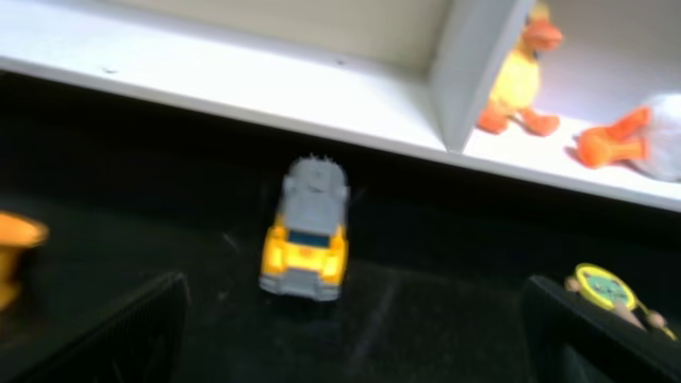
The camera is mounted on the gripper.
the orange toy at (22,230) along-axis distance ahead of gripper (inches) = 3.7
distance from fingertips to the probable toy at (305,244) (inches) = 5.9
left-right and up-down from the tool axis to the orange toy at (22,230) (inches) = 7.8 left, then 1.6 down
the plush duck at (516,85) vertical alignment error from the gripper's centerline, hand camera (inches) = 0.6 up
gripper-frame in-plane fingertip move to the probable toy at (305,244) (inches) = 1.1 left, then 2.7 down
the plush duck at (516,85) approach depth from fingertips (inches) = 11.8
